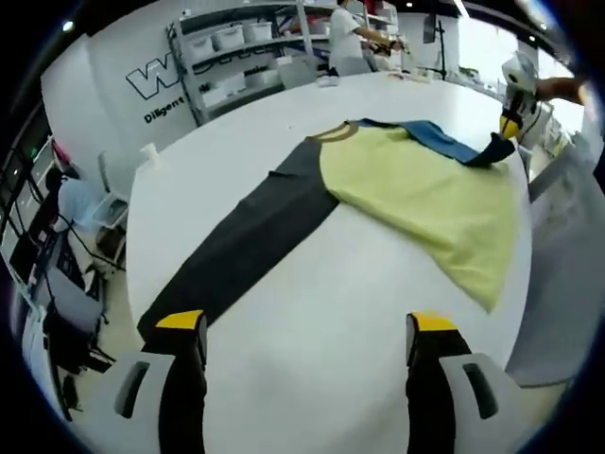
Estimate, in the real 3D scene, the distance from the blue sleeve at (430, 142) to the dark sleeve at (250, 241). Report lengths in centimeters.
around 39.9 cm
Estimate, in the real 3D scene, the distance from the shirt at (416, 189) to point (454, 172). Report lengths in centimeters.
around 11.0 cm
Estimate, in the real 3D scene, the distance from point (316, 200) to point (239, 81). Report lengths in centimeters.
around 239.2 cm
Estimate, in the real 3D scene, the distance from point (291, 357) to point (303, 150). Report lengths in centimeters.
around 34.6 cm
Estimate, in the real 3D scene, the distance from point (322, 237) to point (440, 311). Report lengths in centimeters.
around 15.6 cm
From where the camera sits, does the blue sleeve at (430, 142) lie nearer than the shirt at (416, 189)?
no
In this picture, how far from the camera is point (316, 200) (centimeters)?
around 27.1 cm
